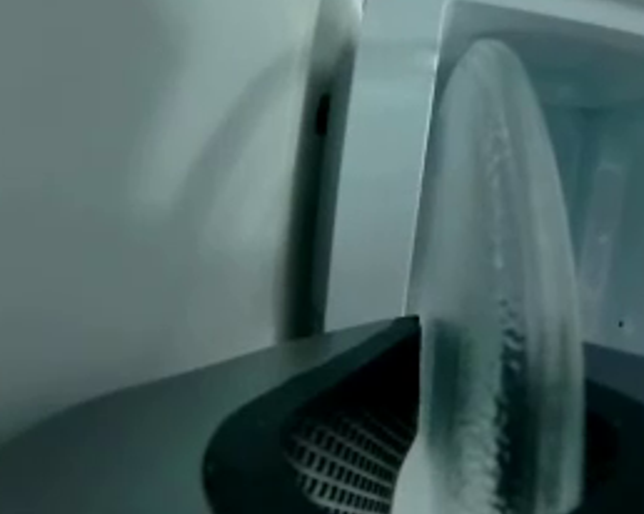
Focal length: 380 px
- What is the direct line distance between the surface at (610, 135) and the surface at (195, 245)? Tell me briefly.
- approx 0.345m
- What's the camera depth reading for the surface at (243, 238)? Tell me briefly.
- Depth: 0.114m.
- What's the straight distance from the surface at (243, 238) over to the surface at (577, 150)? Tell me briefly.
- Estimated: 0.345m.
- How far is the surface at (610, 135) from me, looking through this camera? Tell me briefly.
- Approximately 0.261m.
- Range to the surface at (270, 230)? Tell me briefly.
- Somewhere near 0.132m.
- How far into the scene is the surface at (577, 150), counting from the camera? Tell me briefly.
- Looks like 0.306m.
